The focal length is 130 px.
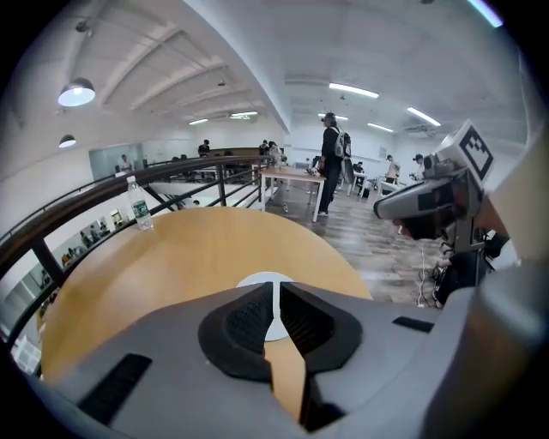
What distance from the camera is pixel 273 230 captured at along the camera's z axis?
0.502 metres

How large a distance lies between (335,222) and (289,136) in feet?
17.080

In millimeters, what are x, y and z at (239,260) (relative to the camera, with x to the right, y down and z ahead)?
(-101, 122, 354)

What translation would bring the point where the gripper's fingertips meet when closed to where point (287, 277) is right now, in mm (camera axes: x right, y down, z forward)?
(24, 93, 190)

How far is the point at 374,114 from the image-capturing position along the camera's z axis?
3.854 metres

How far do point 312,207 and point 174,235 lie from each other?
8.770 feet

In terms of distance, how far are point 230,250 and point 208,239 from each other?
10.4 cm

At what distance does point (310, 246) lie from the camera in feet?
1.396

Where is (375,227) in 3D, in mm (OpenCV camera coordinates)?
(1933, 188, 2121)

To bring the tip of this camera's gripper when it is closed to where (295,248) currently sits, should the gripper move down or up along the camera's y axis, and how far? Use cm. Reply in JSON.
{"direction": "down", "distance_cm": 4.6}

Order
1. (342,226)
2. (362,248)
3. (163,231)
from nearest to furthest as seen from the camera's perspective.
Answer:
(163,231), (362,248), (342,226)

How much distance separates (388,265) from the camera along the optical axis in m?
1.269

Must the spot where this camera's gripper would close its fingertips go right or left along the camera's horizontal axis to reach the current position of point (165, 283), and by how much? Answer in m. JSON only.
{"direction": "left", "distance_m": 0.287}

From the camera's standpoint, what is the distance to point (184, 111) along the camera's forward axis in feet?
14.486

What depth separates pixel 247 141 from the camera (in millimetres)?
5824

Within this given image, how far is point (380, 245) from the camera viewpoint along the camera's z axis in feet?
5.337

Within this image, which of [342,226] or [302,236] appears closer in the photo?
[302,236]

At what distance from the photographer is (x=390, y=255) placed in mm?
1435

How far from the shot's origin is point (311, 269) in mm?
335

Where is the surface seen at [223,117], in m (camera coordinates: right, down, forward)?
(-2.617, -5.151, 5.338)

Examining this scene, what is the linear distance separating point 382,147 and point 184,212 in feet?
26.769

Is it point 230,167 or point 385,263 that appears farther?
point 230,167

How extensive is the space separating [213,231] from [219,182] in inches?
36.29

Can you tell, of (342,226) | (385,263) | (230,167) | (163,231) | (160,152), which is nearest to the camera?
(163,231)

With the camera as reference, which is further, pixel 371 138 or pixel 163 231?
pixel 371 138

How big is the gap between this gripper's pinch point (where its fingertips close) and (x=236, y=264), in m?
0.267

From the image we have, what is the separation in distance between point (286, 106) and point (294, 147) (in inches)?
84.92
